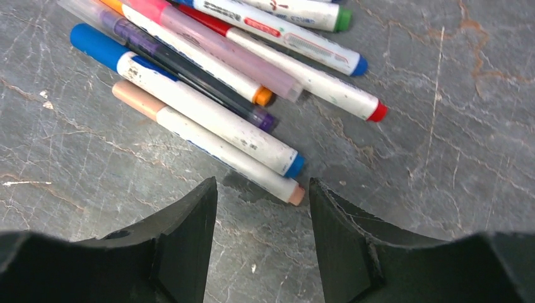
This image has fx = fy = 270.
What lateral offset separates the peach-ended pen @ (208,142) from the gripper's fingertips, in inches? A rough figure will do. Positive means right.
-1
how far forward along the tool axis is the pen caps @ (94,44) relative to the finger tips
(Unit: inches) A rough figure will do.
2
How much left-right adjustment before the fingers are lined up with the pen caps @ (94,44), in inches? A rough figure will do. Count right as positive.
-4
